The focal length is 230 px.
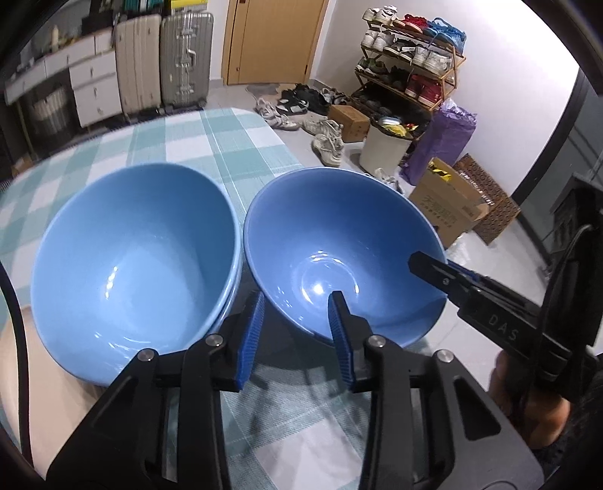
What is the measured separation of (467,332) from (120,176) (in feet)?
4.629

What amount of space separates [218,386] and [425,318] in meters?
0.159

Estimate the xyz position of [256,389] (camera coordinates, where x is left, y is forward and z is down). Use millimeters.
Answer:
(34, 178, 143)

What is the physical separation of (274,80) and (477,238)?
284.3 centimetres

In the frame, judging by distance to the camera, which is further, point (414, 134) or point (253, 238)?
point (414, 134)

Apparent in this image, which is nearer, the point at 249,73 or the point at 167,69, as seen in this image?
the point at 167,69

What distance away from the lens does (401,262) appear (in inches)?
8.36

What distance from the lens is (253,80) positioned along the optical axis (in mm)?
2368

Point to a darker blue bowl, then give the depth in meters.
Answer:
(339, 241), 0.243 meters

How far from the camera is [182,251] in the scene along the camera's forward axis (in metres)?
0.209

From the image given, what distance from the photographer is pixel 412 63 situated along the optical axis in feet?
3.792

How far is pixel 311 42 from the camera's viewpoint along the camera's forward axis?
218.5 cm

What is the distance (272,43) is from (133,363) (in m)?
3.045

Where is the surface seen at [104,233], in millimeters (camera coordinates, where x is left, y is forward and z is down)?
(191, 175, -2)

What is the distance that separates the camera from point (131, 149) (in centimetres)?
37.2

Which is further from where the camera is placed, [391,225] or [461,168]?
[461,168]

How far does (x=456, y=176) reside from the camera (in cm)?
107.7

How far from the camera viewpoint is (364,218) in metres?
0.238
